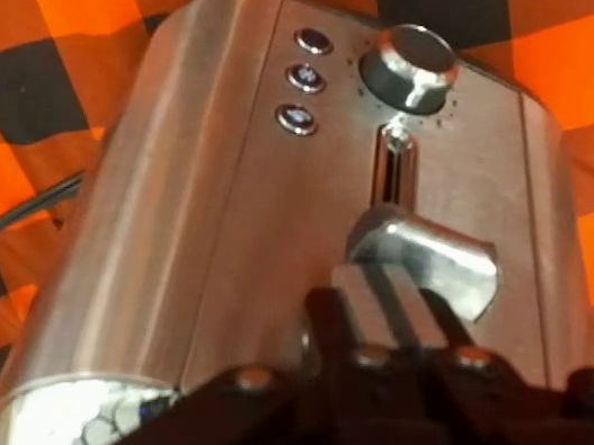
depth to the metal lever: 179 millimetres
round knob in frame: true
